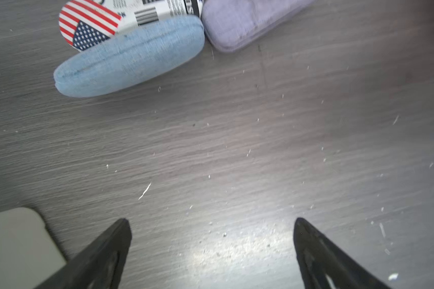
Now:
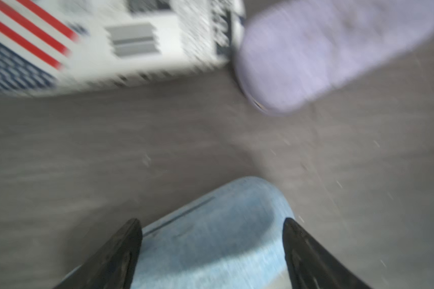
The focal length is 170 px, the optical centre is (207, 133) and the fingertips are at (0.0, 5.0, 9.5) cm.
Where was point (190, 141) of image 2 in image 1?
[183, 75]
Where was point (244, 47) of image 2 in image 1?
[203, 13]
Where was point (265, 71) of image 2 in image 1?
[216, 24]
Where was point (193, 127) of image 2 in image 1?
[184, 68]
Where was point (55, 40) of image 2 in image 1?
[112, 21]
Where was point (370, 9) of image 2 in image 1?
out of view
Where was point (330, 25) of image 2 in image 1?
out of view
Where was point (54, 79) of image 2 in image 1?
[111, 38]
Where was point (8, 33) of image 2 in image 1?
[93, 21]
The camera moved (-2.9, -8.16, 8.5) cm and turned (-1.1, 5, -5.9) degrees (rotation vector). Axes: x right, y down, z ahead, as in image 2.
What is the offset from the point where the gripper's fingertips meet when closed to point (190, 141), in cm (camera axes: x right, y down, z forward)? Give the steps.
Match in image 1: (183, 75)
Lens distortion: small, but non-square pixels can throw off triangulation
Depth by eye ≈ 12.6 cm
Right of the camera = (x - centre x) · depth / focal length = (190 - 207) · 12.6 / 170 = -1.3 cm
Down from the camera = (y - centre y) · depth / focal length = (141 - 133) · 12.6 / 170 = 0.6 cm
From the fingertips = (right, down, depth) - fingertips = (-1.3, 0.6, 12.6) - (0.0, 5.0, 9.5) = (-1.3, -4.4, 3.1) cm
Is that point where the fingertips would close? no
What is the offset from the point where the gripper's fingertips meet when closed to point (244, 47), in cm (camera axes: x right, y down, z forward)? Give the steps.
Match in image 1: (203, 13)
Lens distortion: small
Corrected for the turn = (203, 13) rotated by (1.1, -5, 5.9) degrees = (201, 7)
Shift in x = 201 - 244 = -43 px
Pixels from centre = 201 - 207 = -6 px
Depth = (focal length · move right - pixels from centre · move ahead) / shift = (170 · (-2.9) - (-6) · 8.5) / (-43) = (-493 - (-51)) / (-43) = -442 / (-43) = 10.3 cm
Right of the camera ≈ 2.2 cm
Down from the camera ≈ -4.8 cm
From the fingertips = (right, down, depth) - fingertips = (2.2, -4.8, 10.3) - (0.0, 5.0, 9.5) = (2.2, -9.8, 0.8) cm
Is that point where the fingertips would close? no
